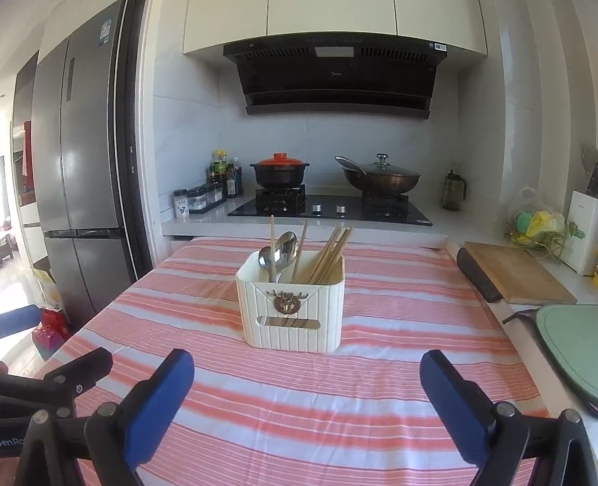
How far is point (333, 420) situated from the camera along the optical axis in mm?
293

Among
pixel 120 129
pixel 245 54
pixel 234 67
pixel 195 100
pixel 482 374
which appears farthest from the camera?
pixel 234 67

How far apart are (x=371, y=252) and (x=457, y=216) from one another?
1.868 ft

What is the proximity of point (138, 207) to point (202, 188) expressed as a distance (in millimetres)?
292

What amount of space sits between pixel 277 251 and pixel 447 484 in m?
0.442

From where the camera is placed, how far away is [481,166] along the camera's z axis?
0.943 m

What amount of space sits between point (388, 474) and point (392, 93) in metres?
1.312

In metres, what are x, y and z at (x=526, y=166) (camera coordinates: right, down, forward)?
(0.835, -0.310, 0.735)

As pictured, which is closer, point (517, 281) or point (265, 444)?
point (265, 444)

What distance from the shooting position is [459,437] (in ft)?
0.217

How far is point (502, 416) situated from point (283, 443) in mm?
286

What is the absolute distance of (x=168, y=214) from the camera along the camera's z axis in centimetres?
102.1

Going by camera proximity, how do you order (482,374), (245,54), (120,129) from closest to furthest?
(482,374)
(120,129)
(245,54)

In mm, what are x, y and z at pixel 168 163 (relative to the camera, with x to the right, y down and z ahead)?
(-523, -328, 991)

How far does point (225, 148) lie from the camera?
1.422m

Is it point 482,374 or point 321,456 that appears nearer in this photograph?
point 321,456

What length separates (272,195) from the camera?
3.741ft

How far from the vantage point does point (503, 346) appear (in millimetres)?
382

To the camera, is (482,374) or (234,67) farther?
(234,67)

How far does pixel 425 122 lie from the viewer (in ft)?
3.942

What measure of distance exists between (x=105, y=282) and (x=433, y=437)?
1.386 meters

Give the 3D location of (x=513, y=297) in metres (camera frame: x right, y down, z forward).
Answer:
(0.416, 0.095, 0.407)

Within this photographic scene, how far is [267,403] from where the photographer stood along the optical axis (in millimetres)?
321
